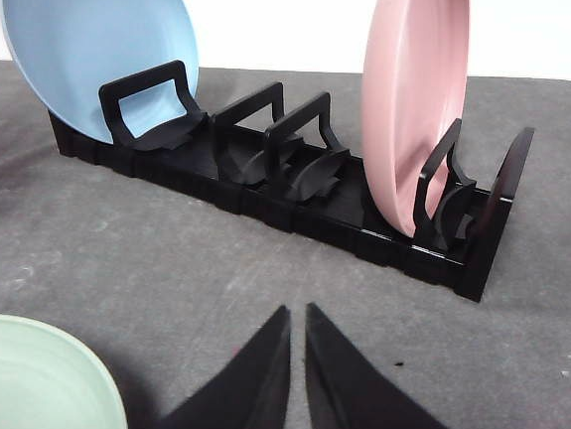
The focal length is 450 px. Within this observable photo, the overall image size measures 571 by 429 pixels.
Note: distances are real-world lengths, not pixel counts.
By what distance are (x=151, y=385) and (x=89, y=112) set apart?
0.27 meters

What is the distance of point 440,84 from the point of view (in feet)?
1.21

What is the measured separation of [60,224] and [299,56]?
0.46 metres

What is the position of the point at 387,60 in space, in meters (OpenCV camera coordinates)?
(0.051, -0.077, 0.223)

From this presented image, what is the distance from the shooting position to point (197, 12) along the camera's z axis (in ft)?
2.16

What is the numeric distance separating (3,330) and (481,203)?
13.47 inches

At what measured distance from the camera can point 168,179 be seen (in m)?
0.40

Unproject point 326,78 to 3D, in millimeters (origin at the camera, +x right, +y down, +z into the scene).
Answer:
(61, -201, 665)

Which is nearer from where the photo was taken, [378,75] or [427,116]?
[378,75]

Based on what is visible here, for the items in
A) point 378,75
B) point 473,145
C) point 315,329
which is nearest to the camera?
point 315,329

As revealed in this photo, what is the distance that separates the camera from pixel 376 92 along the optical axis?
0.23 meters

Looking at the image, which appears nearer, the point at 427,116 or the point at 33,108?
the point at 427,116

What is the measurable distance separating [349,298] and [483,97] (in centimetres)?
44.7

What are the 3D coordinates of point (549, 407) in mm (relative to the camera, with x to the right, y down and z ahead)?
(136, 100, 229)

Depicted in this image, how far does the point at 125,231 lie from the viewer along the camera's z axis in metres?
0.35

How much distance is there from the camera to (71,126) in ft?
1.26

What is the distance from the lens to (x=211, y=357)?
0.830 feet

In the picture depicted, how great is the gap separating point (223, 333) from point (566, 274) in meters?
0.24

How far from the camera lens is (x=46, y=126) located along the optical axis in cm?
50.2

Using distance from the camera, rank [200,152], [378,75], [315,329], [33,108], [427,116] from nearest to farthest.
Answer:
[315,329], [378,75], [427,116], [200,152], [33,108]

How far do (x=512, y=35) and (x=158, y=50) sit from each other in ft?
1.58

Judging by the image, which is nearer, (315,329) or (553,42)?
(315,329)

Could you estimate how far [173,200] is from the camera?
15.16 inches
